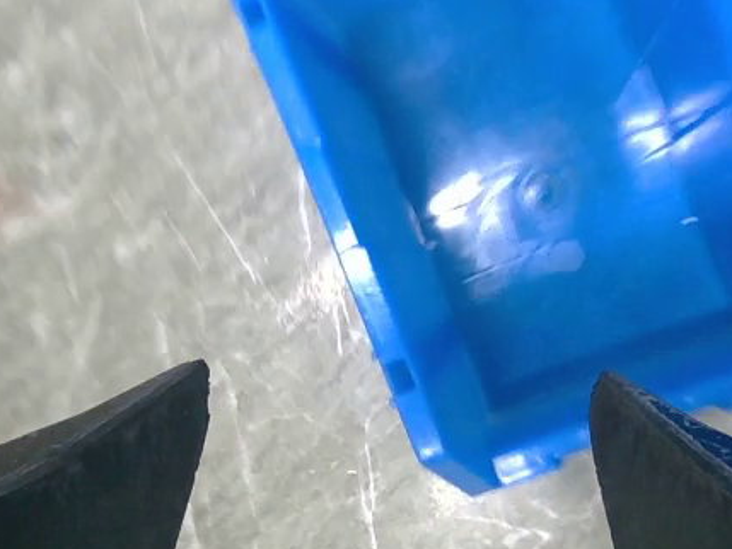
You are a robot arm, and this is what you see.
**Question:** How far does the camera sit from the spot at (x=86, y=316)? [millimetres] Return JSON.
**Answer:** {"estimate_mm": 384}

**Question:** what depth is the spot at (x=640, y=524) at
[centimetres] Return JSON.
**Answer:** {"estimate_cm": 10.8}

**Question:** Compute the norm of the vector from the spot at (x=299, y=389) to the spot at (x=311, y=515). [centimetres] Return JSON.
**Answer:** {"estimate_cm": 6.9}

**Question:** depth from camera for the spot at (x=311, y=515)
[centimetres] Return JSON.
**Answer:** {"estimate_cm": 35.8}

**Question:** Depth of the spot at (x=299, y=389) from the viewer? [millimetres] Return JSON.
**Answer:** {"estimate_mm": 356}

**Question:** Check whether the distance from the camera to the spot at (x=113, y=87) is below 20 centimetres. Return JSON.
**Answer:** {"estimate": false}

